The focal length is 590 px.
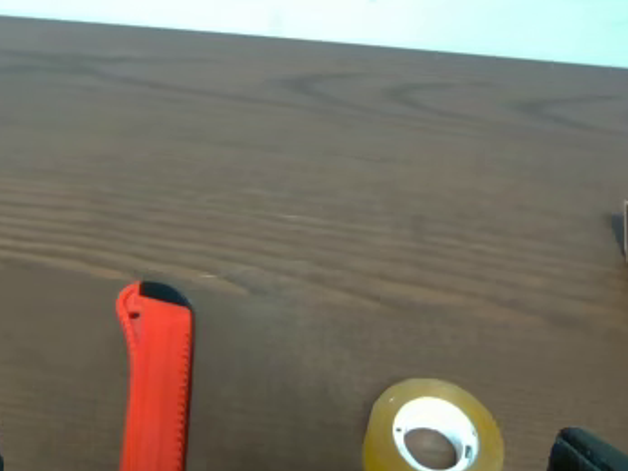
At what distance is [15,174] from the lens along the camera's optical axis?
37.6 centimetres

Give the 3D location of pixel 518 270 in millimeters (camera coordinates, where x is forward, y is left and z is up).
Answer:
(349, -117, -21)

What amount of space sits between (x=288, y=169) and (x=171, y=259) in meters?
0.117

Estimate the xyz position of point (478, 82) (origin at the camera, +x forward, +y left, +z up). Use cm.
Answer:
(53.4, -14.4, 13.5)

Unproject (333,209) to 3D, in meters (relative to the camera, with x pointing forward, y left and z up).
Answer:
(0.377, -0.012, 0.016)

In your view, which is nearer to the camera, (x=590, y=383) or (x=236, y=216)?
(x=590, y=383)

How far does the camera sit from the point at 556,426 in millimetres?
271

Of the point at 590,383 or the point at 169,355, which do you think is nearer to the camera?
the point at 169,355

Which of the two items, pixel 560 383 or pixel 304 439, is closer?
pixel 304 439

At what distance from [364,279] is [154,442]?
15.0 centimetres

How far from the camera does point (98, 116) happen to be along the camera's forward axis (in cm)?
44.1

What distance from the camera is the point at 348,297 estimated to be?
31.9cm

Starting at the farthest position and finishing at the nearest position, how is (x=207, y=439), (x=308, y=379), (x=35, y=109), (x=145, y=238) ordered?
1. (x=35, y=109)
2. (x=145, y=238)
3. (x=308, y=379)
4. (x=207, y=439)

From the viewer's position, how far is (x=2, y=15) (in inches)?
22.43

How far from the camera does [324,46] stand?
567 millimetres

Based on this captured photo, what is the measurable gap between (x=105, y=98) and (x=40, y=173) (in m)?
0.107

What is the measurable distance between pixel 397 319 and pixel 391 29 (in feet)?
1.128

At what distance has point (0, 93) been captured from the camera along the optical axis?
0.455m

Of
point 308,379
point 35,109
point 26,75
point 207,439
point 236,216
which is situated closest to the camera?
point 207,439

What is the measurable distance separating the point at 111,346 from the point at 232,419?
0.072 metres

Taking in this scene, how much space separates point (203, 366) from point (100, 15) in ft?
1.415

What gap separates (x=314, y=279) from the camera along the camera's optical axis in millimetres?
328

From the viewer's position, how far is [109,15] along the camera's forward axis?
0.565 meters
